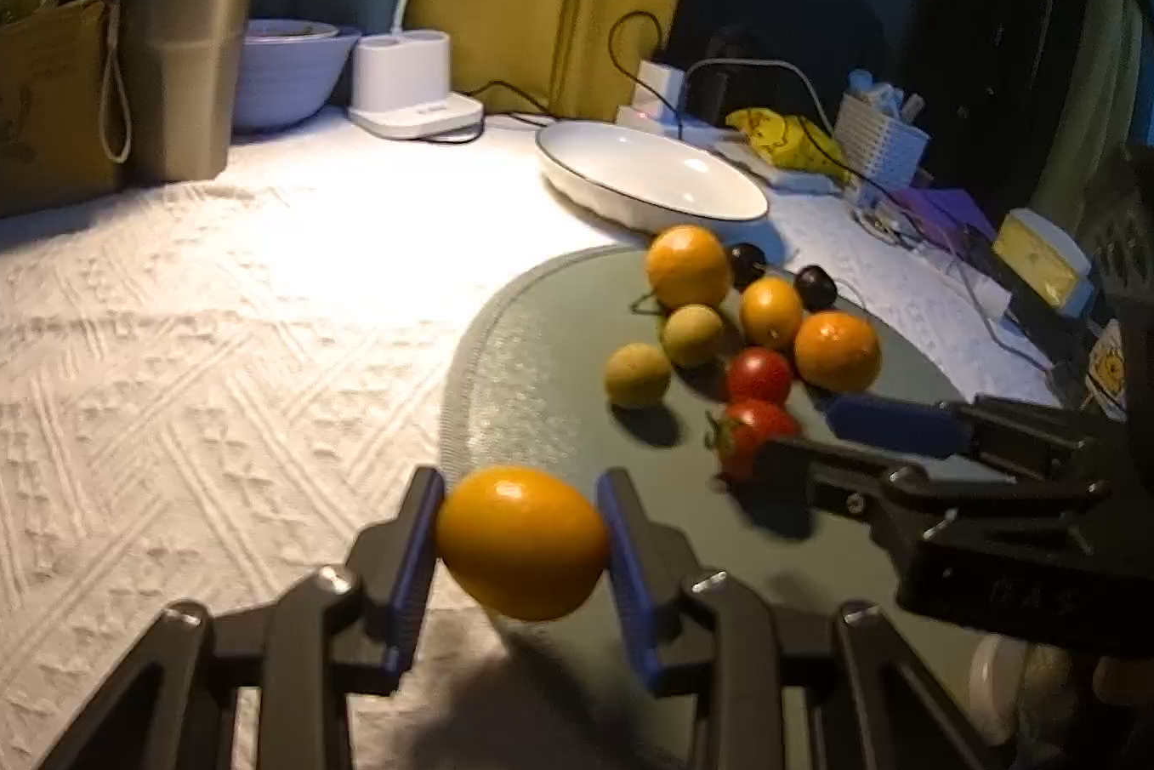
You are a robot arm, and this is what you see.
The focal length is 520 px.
What's the minimum gripper opening that fits around the orange fruit at x=519, y=536? Measure in inches. Digits only. -> 1.4
Please identify which of the lavender bowl and the white plate at x=650, y=183 is nearest the camera. -> lavender bowl
